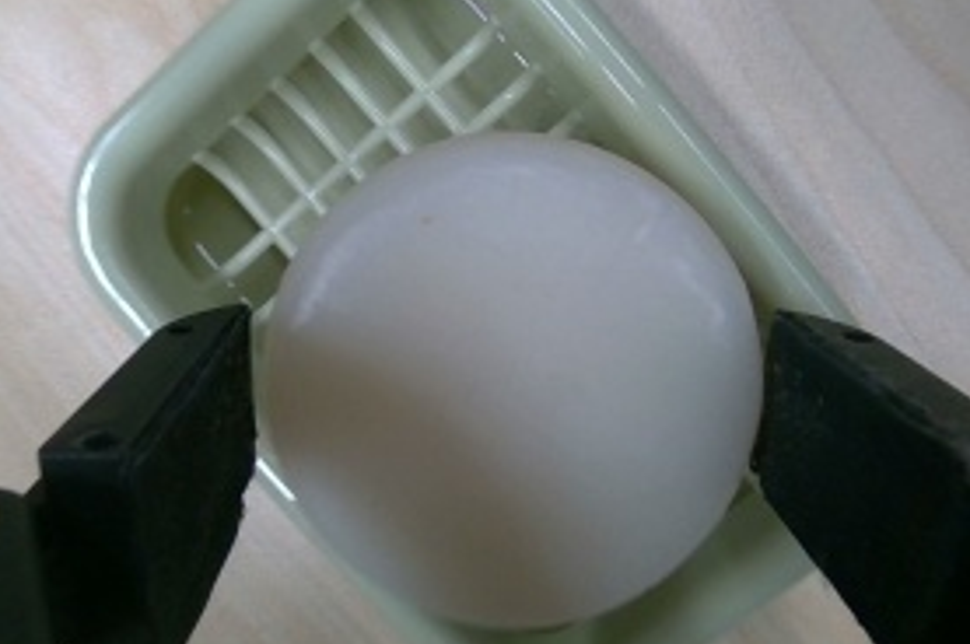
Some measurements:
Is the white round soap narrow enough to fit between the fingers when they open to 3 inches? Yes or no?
Yes.
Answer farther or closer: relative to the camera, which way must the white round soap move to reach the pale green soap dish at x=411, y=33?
Farther.
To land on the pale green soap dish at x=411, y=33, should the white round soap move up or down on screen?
Up.
